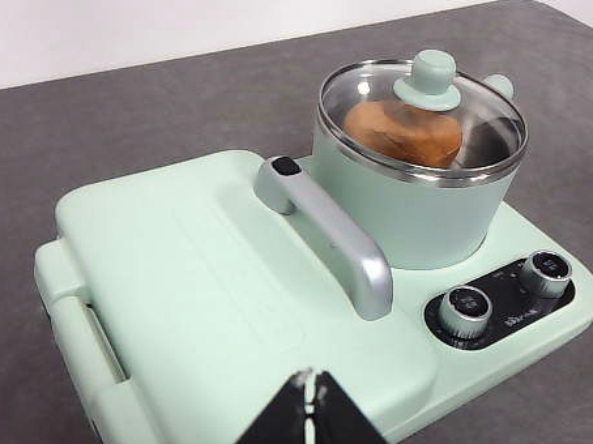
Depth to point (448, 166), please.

Somewhere near 463 millimetres.

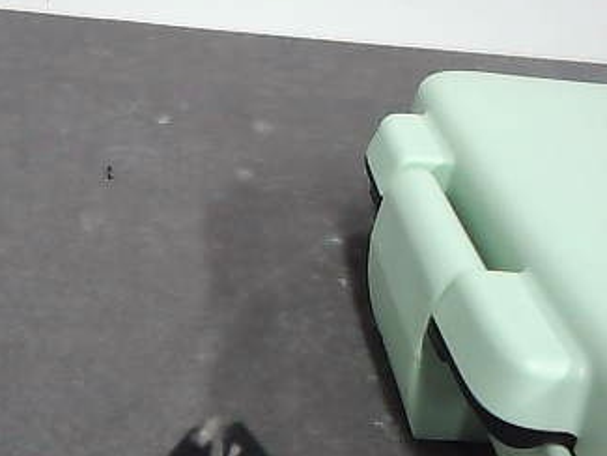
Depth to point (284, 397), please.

Somewhere near 320 millimetres.

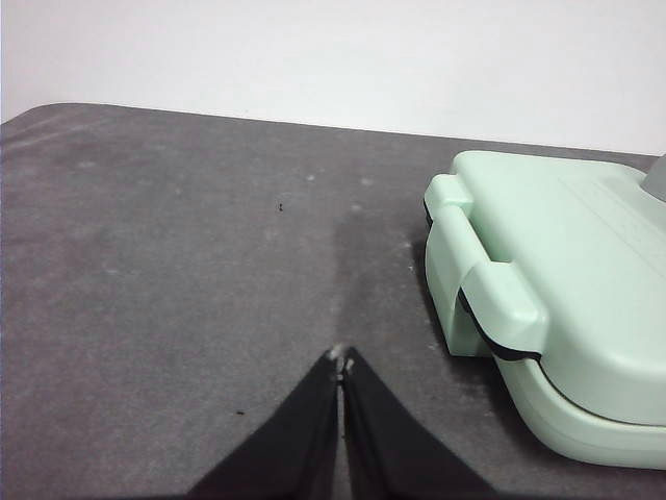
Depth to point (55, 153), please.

Somewhere near 513 millimetres.

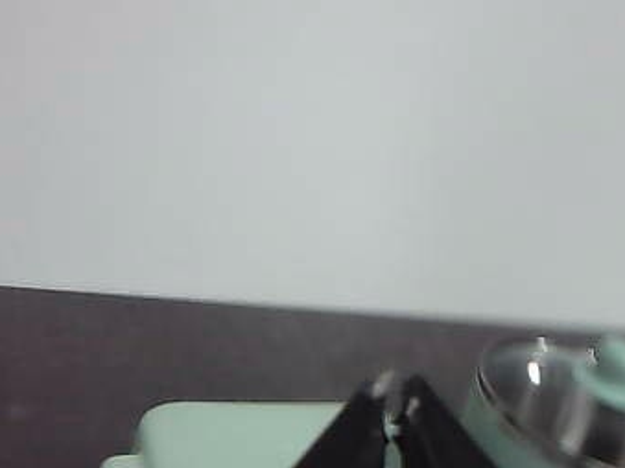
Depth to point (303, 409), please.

Somewhere near 524 millimetres.

